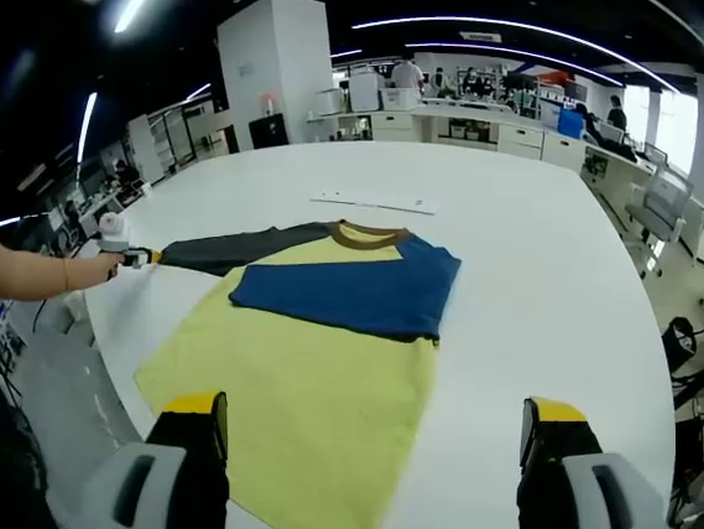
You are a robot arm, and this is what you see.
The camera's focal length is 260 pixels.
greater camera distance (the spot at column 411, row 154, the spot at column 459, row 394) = The spot at column 411, row 154
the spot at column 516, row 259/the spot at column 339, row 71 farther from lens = The spot at column 339, row 71
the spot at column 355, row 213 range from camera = 519mm
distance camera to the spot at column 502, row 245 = 381mm
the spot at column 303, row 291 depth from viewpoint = 351mm
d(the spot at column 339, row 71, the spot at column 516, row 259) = 6147mm
